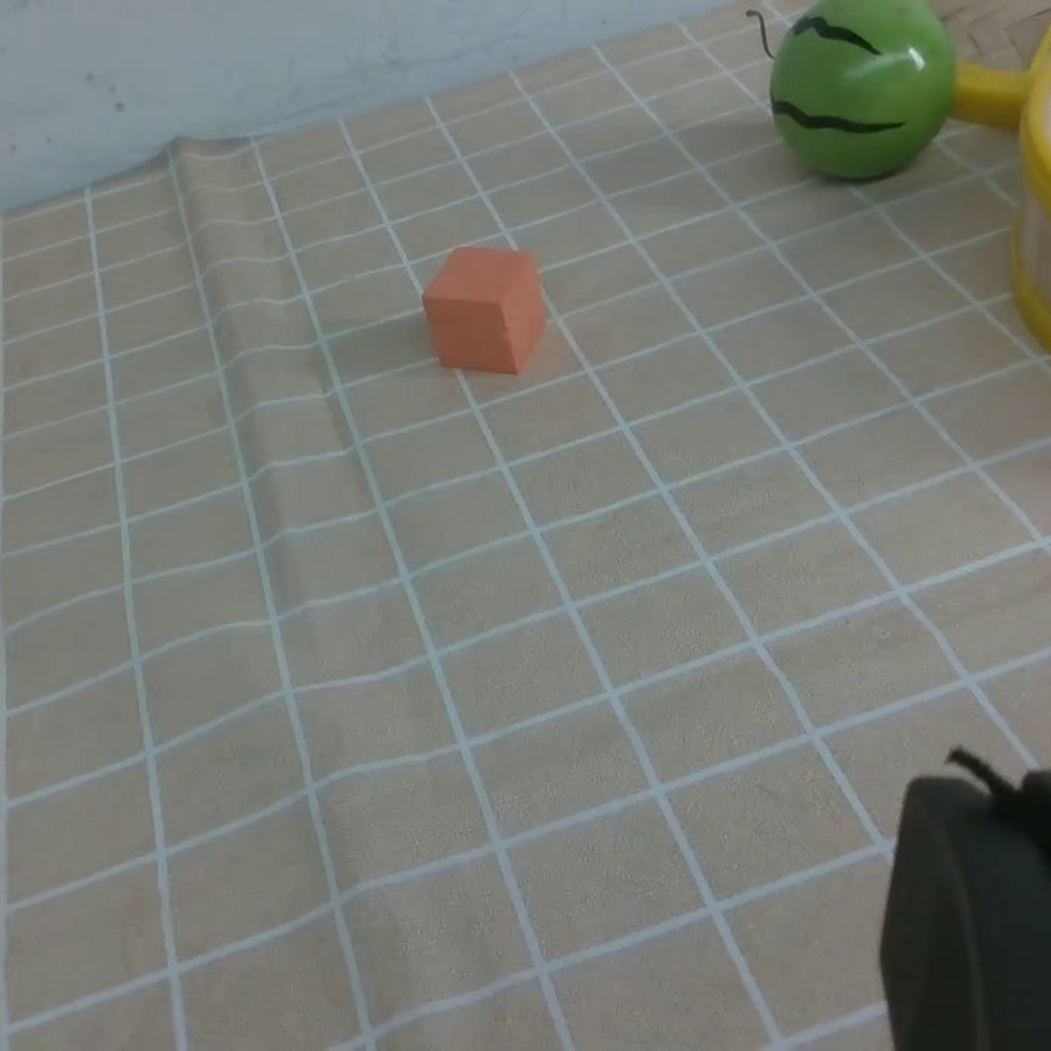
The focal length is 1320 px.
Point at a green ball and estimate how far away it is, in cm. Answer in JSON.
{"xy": [863, 75], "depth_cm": 53.2}
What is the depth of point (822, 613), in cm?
40.7
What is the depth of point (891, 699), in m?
0.379
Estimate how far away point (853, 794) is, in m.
0.360
